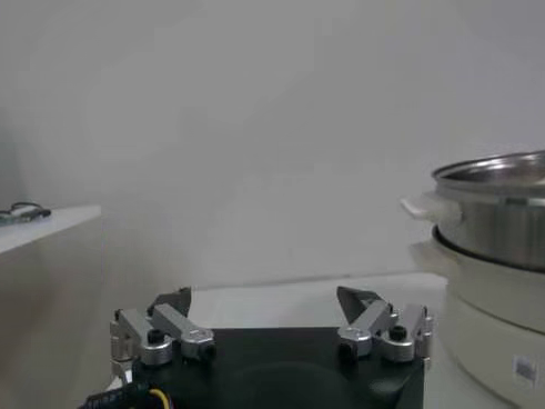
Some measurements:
what depth is point <517, 275> at
Seen from the camera, point <517, 275> lies at a depth of 31.6 cm.
Given 30 cm, is point <61, 22> nearer the camera than that? Write 1 for yes and 0 for no.
0
In this picture, how far from the camera is point <422, 255>?
Point <422, 255> sits 42.0 cm from the camera.
Between point <63, 178> and point <517, 275>, how far is it?
Point <63, 178> lies at a distance from point <517, 275> of about 79.4 cm.
At what distance from the camera does point <63, 178> appear?
The z-distance from the camera to point <63, 178> is 75.2 cm.
Let me know the depth of point <2, 175>.
The estimated depth of point <2, 175> from the camera is 76.4 cm.
